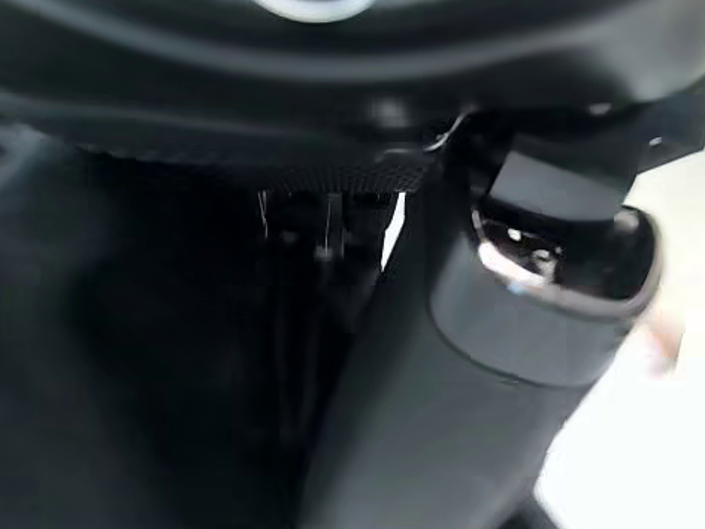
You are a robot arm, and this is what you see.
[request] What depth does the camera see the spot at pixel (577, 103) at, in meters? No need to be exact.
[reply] 0.06
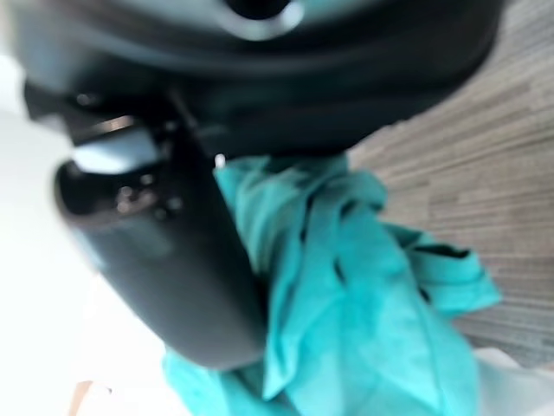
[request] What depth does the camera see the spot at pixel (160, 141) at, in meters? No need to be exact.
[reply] 0.06
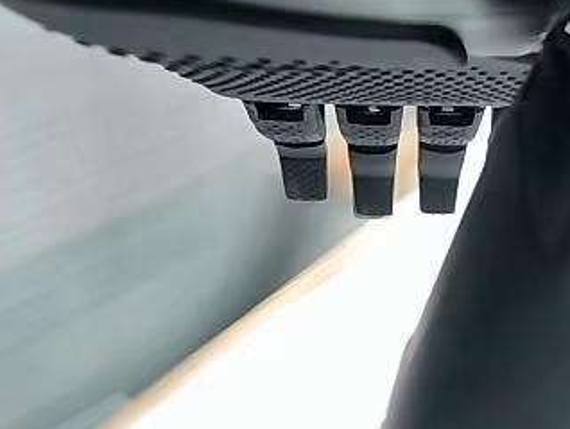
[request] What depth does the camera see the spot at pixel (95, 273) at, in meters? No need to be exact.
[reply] 0.88
